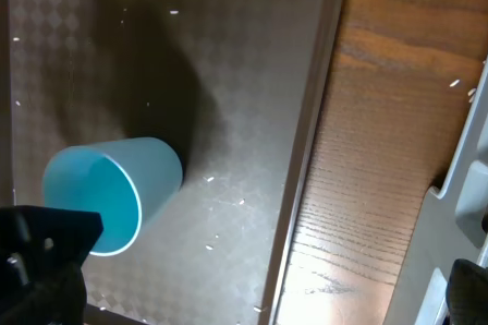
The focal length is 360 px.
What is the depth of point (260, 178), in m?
0.29
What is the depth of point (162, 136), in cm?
30.4
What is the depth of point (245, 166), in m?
0.29
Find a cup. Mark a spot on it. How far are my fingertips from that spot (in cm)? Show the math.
Where the fingertips would meet: at (267, 292), depth ≈ 9.5 cm
Cup: at (113, 190), depth ≈ 28.2 cm
Forward = object depth - fingertip depth = 28.2 - 9.5 = 18.7 cm
Right of the fingertips ≈ -12.3 cm
Down from the fingertips ≈ -1.2 cm
Distance = √(forward² + right² + down²) = √(18.7² + (-12.3)² + (-1.2)²) = 22.4 cm
